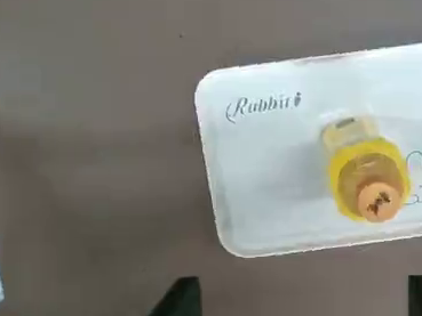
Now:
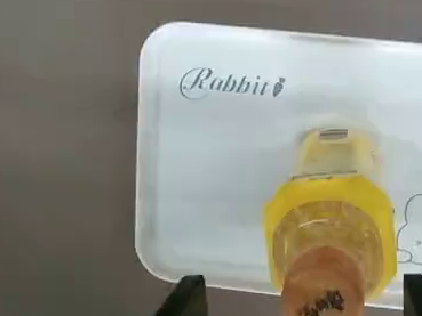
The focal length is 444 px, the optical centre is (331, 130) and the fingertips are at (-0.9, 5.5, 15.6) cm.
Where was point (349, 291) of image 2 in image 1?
[393, 191]
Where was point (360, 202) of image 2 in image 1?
[385, 152]
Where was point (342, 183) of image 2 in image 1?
[370, 143]
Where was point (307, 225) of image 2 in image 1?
[358, 168]
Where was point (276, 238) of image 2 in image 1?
[340, 180]
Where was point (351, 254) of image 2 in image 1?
[389, 177]
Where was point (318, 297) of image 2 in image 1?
[376, 198]
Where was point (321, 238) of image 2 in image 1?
[369, 172]
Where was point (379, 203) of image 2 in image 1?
[395, 152]
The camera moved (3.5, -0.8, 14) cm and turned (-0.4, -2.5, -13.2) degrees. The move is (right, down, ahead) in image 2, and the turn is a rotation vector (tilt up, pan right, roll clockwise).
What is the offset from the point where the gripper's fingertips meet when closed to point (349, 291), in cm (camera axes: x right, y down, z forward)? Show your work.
In image 1: (393, 191)
Lens distortion: small
With the camera's turn undone = (393, 191) rotated by (0.4, 2.5, 13.2) degrees = (397, 203)
Shift in y = 203 - 291 = -88 px
Pixels from centre = 203 - 130 = 73 px
Depth = (focal length * move down - pixels from centre * move ahead) / shift = (444 * (-0.8) - 73 * 14) / (-88) = (-355.2 - 1022) / (-88) = -1377.2 / (-88) = 15.7 cm
Right of the camera = (x - centre x) * depth / focal length = (349 - 331) * 15.7 / 444 = 0.6 cm
Down from the camera = (y - centre y) * depth / focal length = (291 - 130) * 15.7 / 444 = 5.7 cm
From the fingertips = (right, down, depth) - fingertips = (0.6, 5.7, 15.7) - (-0.9, 5.5, 15.6) = (1.5, 0.2, 0.1) cm
Between the fingers? yes
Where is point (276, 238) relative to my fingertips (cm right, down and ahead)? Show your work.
In image 1: (340, 180)
Lens distortion: small
With the camera's turn undone = (340, 180) rotated by (0.4, 2.5, 13.2) degrees = (348, 180)
Shift in x = 348 - 276 = 72 px
Pixels from centre = 348 - 331 = 17 px
Depth = (focal length * move right - pixels from centre * move ahead) / shift = (444 * 3.5 - 17 * 14) / 72 = (1554 - 238) / 72 = 1316 / 72 = 18.3 cm
Right of the camera = (x - centre x) * depth / focal length = (276 - 331) * 18.3 / 444 = -2.3 cm
Down from the camera = (y - centre y) * depth / focal length = (238 - 130) * 18.3 / 444 = 4.5 cm
From the fingertips = (right, down, depth) - fingertips = (-2.3, 4.5, 18.3) - (-0.9, 5.5, 15.6) = (-1.4, -1.0, 2.7) cm
Between the fingers? no
